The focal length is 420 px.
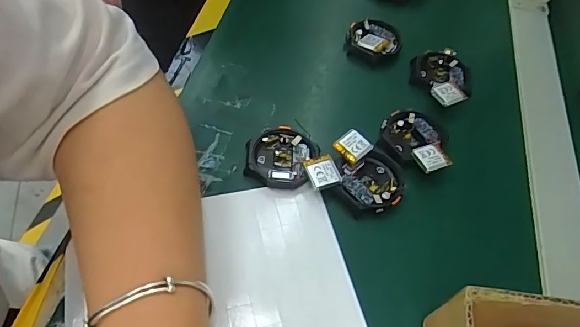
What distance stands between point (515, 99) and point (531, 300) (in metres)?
0.232

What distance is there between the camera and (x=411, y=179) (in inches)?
12.13

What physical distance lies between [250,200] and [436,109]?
17.2 centimetres

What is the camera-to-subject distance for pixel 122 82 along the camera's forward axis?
0.742 feet

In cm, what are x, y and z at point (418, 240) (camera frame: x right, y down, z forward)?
(9.1, 5.5, 29.6)

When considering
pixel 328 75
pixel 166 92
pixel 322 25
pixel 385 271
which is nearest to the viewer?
pixel 166 92

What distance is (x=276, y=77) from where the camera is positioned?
357 mm

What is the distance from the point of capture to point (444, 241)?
11.75 inches

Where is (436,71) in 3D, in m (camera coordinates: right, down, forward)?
(0.132, -0.083, 0.376)

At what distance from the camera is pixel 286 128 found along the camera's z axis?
1.028ft

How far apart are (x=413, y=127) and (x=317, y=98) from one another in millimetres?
80

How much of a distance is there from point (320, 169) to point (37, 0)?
18.6cm

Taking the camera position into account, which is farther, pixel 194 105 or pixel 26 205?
pixel 26 205

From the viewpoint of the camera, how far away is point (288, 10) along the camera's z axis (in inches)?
17.10

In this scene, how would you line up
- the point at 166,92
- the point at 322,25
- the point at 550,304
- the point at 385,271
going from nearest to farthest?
the point at 550,304 < the point at 166,92 < the point at 385,271 < the point at 322,25

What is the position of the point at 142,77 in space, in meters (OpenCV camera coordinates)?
(-0.082, -0.048, 0.231)

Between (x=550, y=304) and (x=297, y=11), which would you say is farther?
(x=297, y=11)

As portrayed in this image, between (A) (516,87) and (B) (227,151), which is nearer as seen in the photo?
(B) (227,151)

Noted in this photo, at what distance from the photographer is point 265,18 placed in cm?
41.8

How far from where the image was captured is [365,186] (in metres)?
0.298

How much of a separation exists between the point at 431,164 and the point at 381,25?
157 millimetres

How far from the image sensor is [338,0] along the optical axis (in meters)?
0.426

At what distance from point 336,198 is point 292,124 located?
68 mm
